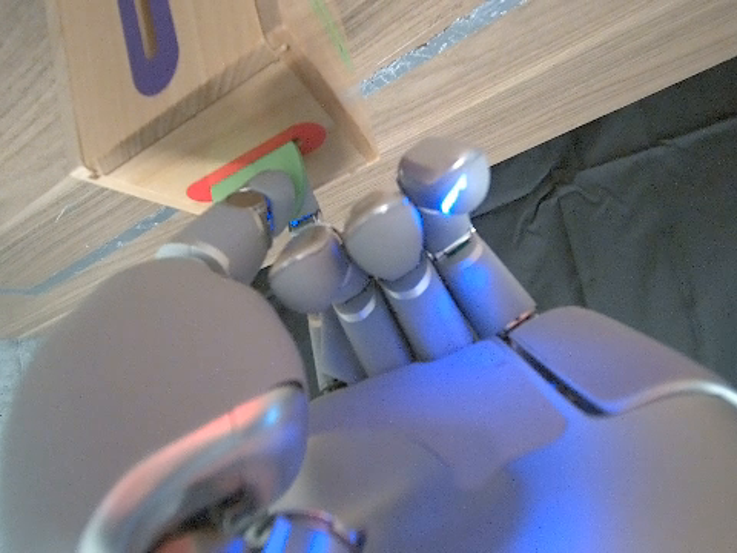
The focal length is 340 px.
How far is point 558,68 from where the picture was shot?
1.017ft

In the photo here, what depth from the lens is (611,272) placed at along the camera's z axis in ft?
1.47

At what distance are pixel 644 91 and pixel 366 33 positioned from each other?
15.20 inches

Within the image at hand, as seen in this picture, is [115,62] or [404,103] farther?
[404,103]

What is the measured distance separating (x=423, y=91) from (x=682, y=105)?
376 mm

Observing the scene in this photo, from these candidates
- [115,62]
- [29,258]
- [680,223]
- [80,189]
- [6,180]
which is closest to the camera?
[115,62]

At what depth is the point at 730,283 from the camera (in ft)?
1.36

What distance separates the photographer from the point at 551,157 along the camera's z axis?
47.0 cm

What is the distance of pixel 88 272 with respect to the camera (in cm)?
38.2

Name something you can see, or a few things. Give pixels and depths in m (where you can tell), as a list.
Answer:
- green coin (243,174)
- box (206,69): 0.102 m

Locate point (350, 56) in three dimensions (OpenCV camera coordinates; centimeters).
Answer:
(-1.2, -13.2, 22.6)

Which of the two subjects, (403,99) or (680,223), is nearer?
(403,99)

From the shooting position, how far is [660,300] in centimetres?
43.1

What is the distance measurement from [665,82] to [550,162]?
0.13 meters

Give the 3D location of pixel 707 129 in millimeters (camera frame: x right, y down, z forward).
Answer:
(407, -162, 425)

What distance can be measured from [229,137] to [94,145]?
46mm

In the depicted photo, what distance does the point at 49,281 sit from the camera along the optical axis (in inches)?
14.72

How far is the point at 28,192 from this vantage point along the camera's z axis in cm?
24.2
